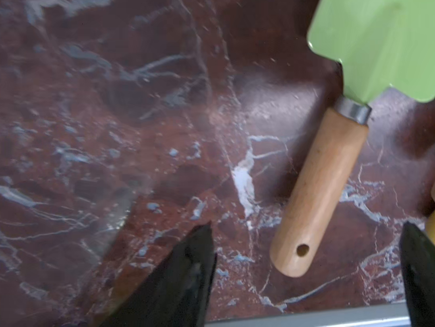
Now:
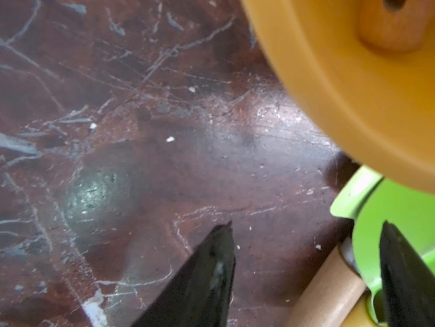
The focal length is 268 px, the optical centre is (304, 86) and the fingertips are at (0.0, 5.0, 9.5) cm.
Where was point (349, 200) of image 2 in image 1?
out of view
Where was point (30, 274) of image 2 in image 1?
[186, 131]
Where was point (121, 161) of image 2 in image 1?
out of view
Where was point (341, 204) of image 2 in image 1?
out of view
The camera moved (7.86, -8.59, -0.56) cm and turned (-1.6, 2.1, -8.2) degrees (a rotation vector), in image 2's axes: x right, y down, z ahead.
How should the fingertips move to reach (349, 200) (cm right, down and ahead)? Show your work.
Match in image 1: out of view, so can't triangulate
Depth ≈ 12.6 cm
Right of the camera ≈ 2.1 cm
Down from the camera ≈ 5.0 cm
Offset = (right, down, depth) - fingertips = (2.1, 5.0, 12.6) - (0.0, 5.0, 9.5) = (2.1, 0.0, 3.1) cm
Is that point where the fingertips would close? no
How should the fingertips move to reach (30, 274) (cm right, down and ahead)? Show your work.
Match in image 1: (186, 131)
Lens distortion: small
Without the rotation = (186, 131) rotated by (1.6, -2.1, 8.2) degrees = (170, 106)
Parallax in y = 106 - 274 = -168 px
Pixels from centre = 106 - 86 = 20 px
Depth = (focal length * move down - pixels from centre * move ahead) / parallax = (268 * (-8.59) - 20 * (-0.56)) / (-168) = (-2302.12 - (-11.2)) / (-168) = -2290.92 / (-168) = 13.6 cm
Right of the camera ≈ -14.0 cm
Down from the camera ≈ 9.0 cm
Offset = (right, down, depth) - fingertips = (-14.0, 9.0, 13.6) - (0.0, 5.0, 9.5) = (-14.0, 4.0, 4.1) cm
Is that point where the fingertips would close? no
